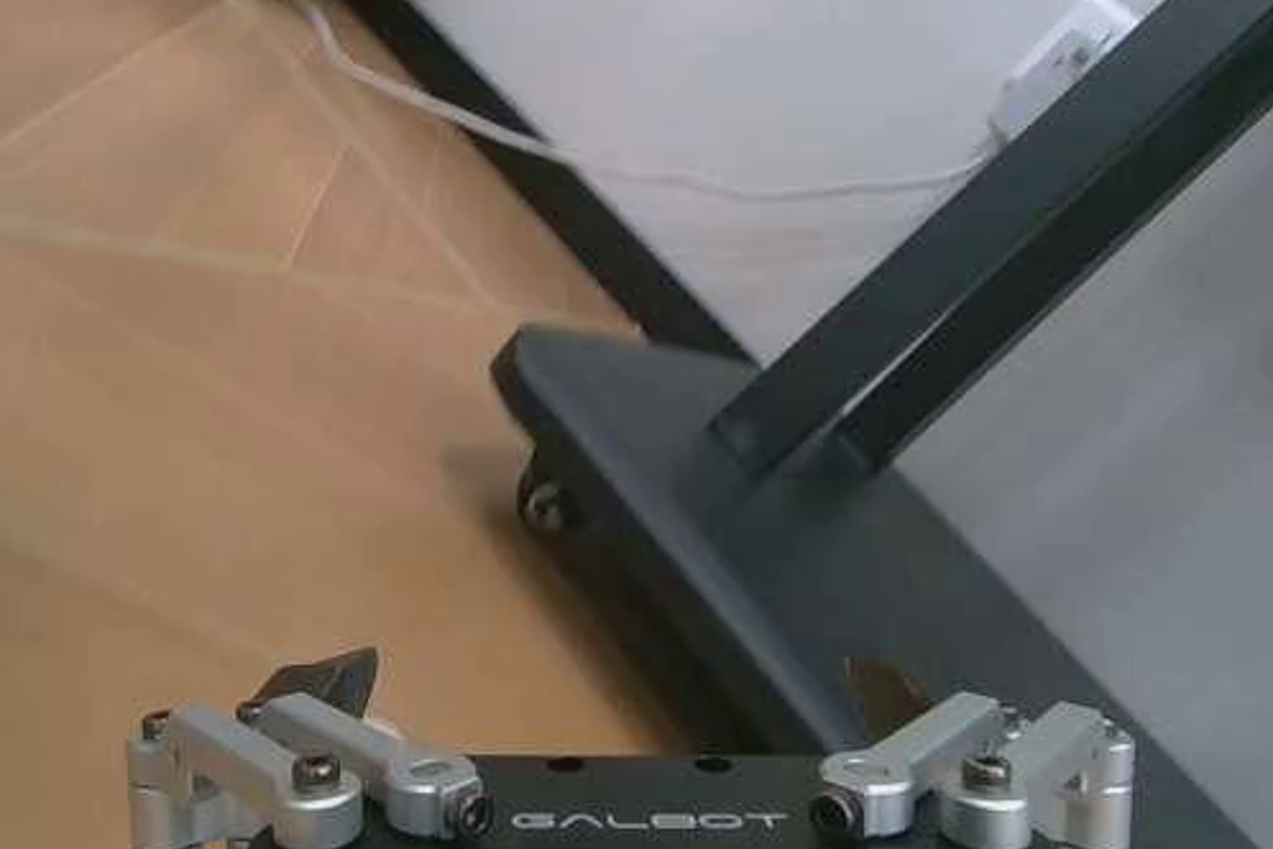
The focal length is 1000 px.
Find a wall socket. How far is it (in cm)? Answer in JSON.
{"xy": [1097, 24], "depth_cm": 72.7}
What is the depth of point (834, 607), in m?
0.471
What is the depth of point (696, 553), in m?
0.419
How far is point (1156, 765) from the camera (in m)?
0.645
